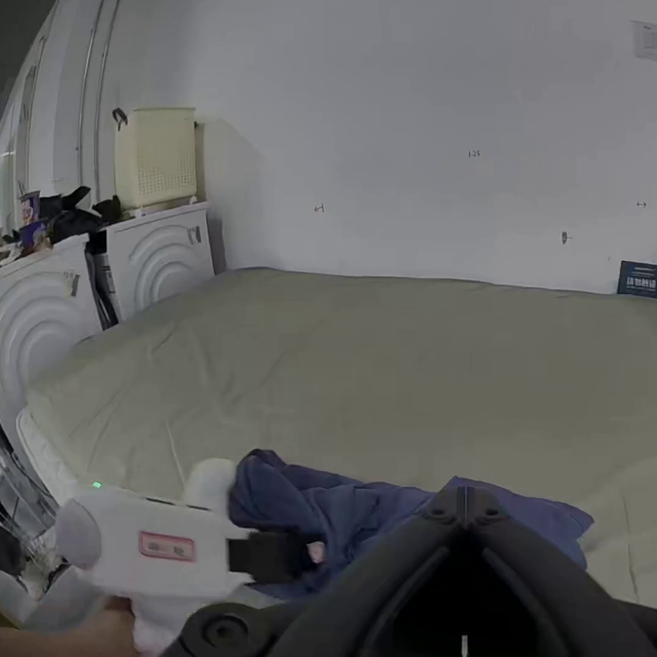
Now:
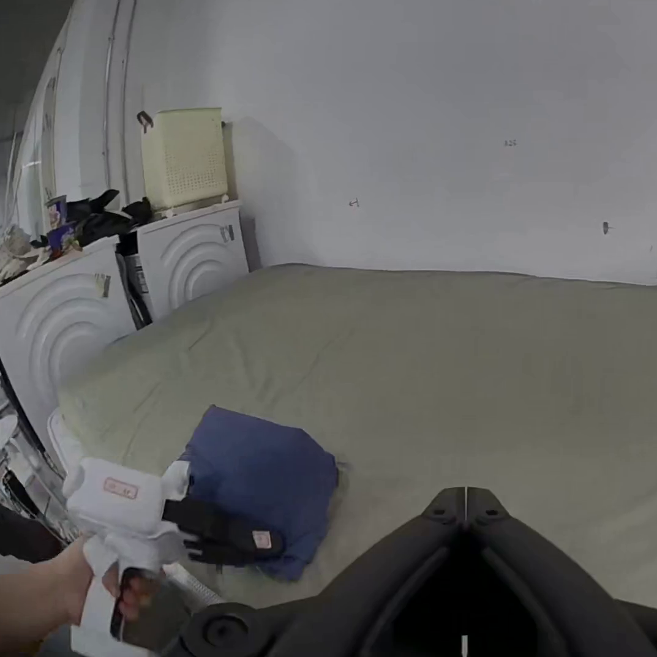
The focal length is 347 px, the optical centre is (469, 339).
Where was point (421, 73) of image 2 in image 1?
[391, 82]
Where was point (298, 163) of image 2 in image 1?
[266, 167]
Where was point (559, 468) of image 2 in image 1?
[506, 465]
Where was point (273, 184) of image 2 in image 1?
[241, 187]
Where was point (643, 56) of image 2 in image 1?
[608, 71]
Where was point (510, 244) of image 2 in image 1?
[470, 252]
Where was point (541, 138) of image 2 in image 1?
[504, 149]
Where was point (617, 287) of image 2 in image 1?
[574, 295]
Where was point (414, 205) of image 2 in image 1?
[378, 212]
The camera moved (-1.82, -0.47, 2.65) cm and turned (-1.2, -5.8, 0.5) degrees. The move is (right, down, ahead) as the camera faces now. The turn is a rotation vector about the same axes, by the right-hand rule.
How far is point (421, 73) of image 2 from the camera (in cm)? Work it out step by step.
Match in image 1: (391, 82)
Lens distortion: too large to triangulate
Estimated depth ≈ 102.4 cm
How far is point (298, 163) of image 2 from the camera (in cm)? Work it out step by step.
Match in image 1: (266, 167)
Lens distortion: too large to triangulate
Estimated depth ≈ 129.0 cm
